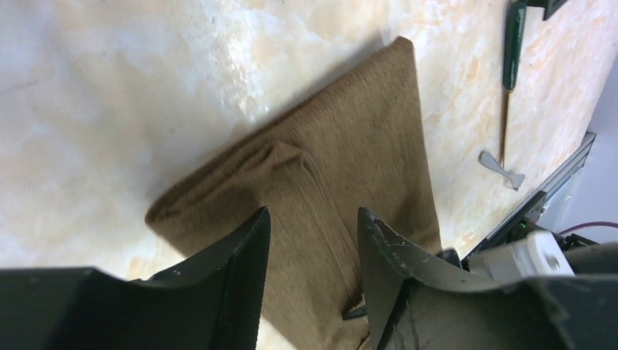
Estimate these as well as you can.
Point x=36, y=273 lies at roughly 3 cm from the camera.
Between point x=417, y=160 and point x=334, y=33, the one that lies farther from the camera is point x=417, y=160.
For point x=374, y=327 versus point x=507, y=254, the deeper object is point x=507, y=254.
